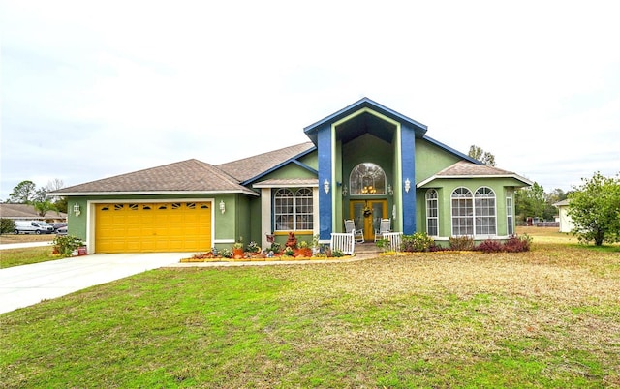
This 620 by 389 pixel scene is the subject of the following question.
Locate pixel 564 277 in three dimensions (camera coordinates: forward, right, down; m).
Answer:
(8.02, 6.03, 1.96)

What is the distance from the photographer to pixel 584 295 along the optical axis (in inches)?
246

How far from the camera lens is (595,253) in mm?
12867

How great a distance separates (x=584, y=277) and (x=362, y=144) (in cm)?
1111

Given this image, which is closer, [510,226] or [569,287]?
[569,287]

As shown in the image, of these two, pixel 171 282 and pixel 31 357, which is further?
pixel 171 282

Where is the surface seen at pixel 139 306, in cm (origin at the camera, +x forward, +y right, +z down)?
(607, -305, 201)

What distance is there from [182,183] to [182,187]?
444 mm

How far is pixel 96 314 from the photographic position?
5.62 meters

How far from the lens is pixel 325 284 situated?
768cm

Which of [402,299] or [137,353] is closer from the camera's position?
[137,353]

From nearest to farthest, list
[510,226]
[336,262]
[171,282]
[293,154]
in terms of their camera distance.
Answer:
1. [171,282]
2. [336,262]
3. [510,226]
4. [293,154]

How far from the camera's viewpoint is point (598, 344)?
4.10 metres

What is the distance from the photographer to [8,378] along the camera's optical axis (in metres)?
3.52

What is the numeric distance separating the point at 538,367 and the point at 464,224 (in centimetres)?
1095

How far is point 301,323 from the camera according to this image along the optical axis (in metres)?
5.03

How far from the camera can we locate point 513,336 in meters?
4.37

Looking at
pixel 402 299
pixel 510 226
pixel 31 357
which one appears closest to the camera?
pixel 31 357

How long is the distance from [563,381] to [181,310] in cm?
529

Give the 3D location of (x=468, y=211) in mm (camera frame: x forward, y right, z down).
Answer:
(13766, 6448, 690)

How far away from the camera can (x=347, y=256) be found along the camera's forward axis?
41.0ft

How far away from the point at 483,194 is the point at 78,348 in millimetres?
13860

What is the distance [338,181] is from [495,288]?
9.04 m
